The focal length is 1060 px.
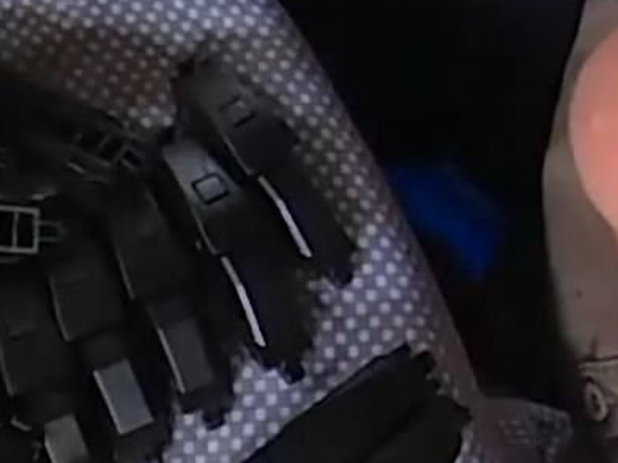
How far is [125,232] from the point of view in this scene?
0.29 meters

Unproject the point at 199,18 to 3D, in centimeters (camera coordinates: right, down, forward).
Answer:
(-3.5, -6.8, 33.2)

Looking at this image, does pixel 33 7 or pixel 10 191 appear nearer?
pixel 10 191

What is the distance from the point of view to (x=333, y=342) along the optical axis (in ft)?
1.01

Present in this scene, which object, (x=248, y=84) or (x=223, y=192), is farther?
(x=248, y=84)

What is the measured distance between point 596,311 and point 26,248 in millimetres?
182

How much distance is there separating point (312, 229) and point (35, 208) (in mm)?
79

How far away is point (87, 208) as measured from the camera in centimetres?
28.8

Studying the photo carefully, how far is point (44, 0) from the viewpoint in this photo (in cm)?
33.2

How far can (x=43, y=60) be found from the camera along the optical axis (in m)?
0.33

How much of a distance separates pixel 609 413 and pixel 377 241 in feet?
0.32

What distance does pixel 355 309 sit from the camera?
12.24 inches

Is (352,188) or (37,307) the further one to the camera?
(352,188)

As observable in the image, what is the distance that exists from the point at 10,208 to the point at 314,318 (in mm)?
92

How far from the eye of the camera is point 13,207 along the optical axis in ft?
0.94

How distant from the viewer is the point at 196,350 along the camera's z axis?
0.29 metres

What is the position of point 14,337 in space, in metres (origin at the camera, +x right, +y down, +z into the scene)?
(-0.080, 0.029, 0.285)

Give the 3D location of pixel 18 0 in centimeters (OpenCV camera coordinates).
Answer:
(-9.3, -7.4, 33.2)

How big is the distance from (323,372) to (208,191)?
6.2 cm

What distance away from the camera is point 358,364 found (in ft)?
1.01

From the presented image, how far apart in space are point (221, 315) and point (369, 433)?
0.179 ft
